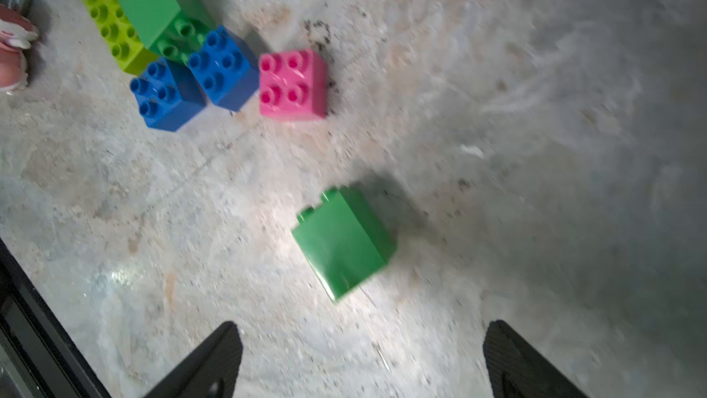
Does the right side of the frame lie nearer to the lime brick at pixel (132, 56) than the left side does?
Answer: no
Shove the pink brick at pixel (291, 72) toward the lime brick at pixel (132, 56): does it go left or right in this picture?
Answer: left
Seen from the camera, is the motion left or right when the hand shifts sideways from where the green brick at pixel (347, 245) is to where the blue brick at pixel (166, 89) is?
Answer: left
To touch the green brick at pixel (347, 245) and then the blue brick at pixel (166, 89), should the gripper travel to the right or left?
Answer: left
